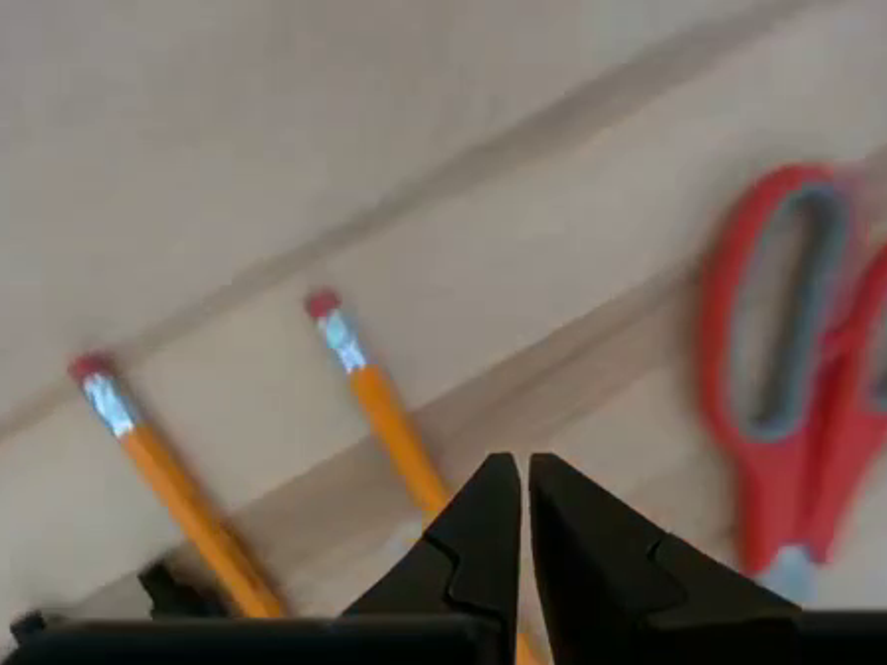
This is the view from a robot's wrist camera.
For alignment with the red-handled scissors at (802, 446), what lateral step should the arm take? right: 76 millimetres
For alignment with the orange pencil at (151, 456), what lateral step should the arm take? left: 79 millimetres
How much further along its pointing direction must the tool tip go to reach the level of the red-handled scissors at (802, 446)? 47 millimetres
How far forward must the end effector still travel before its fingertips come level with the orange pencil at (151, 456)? 31 millimetres
